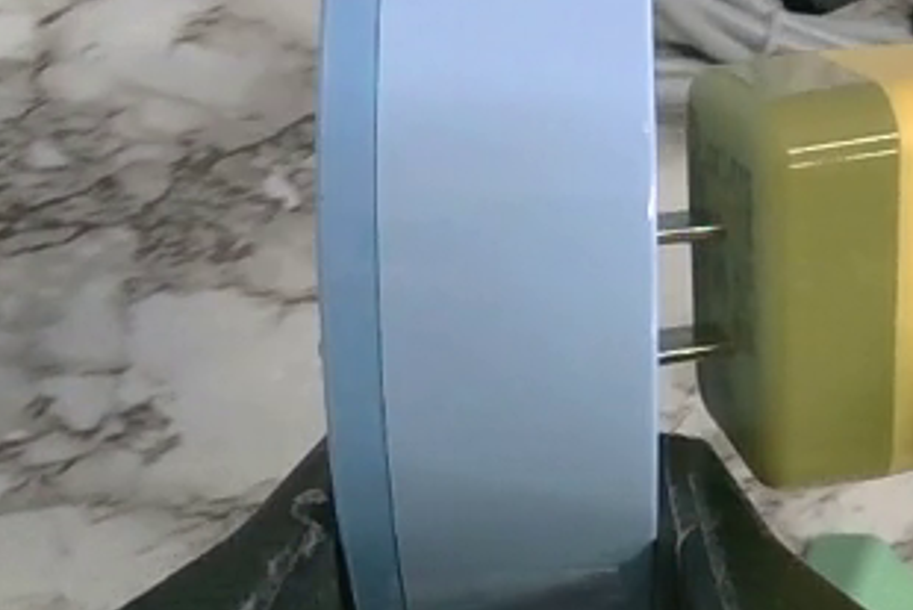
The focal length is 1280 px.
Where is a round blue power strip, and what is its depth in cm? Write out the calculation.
Position in the image: (490, 81)
Edge pixels: (322, 232), (652, 232)
Apparent span = 652 - 322 = 330 px
Physical span: about 2.7 cm
Depth = focal length * physical span / apparent span = 1280 * 2.7 / 330 = 10.5 cm
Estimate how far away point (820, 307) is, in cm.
12.1
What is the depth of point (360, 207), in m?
0.103
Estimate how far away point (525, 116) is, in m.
0.104
